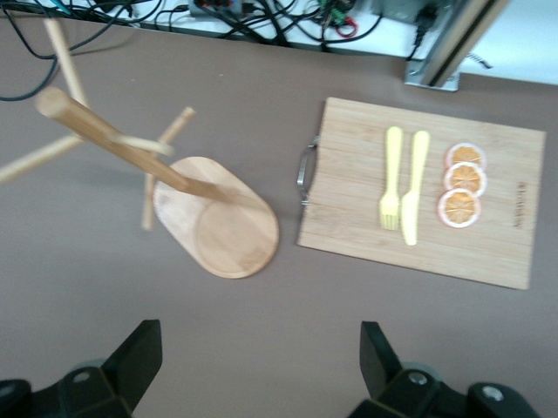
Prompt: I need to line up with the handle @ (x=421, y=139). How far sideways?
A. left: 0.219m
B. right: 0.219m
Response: B. right: 0.219m

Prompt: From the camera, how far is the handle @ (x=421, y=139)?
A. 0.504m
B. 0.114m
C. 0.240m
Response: A. 0.504m

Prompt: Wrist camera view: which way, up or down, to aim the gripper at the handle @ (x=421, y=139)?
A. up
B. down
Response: A. up

